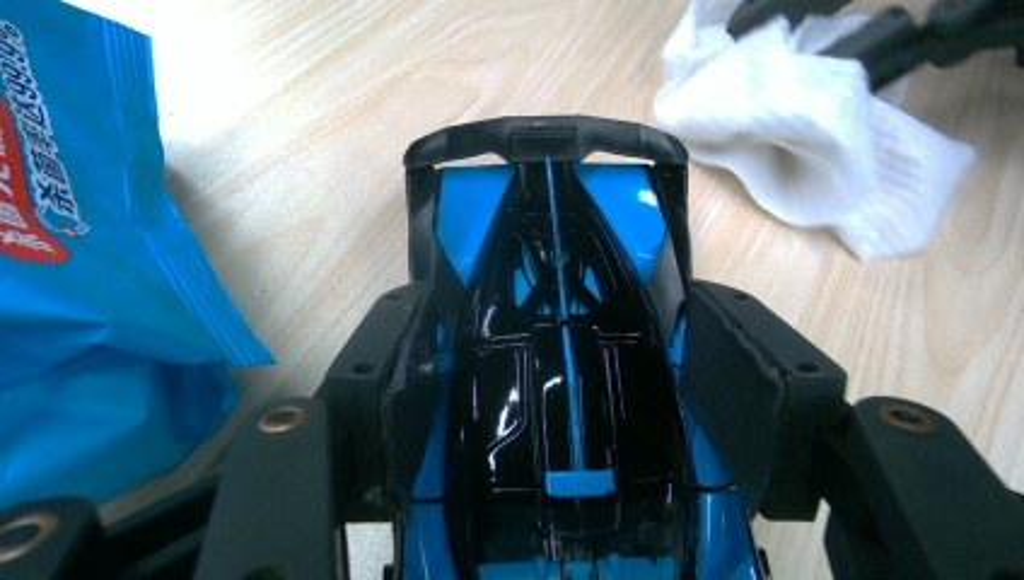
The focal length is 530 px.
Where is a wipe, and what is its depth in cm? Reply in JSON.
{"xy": [769, 107], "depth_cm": 14.8}
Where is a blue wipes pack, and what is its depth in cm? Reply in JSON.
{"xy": [126, 334], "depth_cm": 8.3}
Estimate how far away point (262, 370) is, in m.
0.13
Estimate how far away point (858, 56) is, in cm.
15.1
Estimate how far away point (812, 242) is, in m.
0.16
